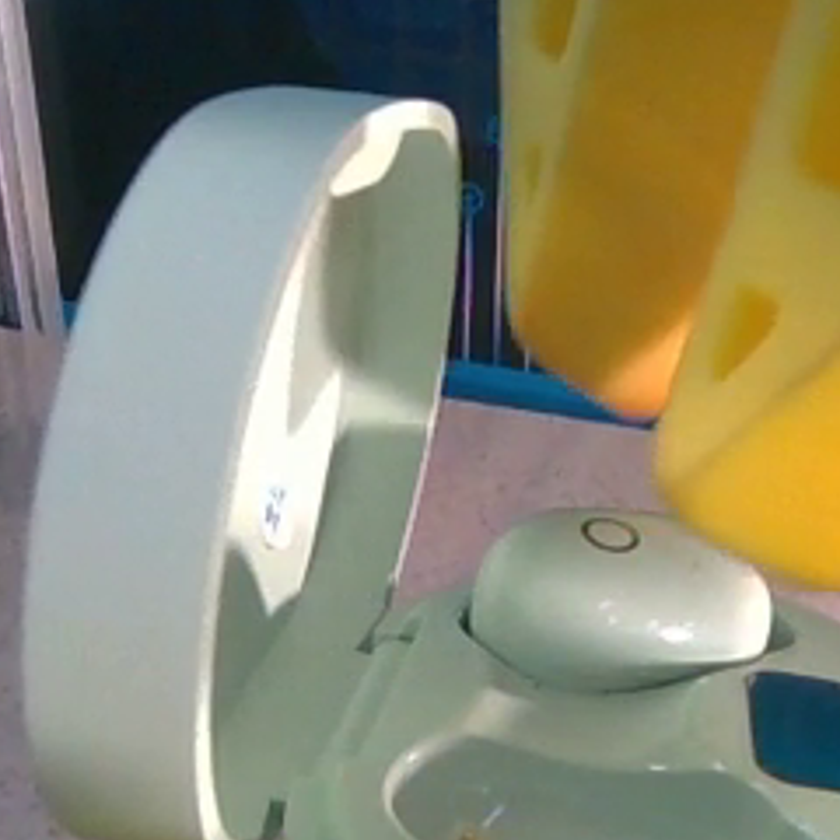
the earbud longest visible dimension (m)	0.021
further back: the earbud or the lid	earbud
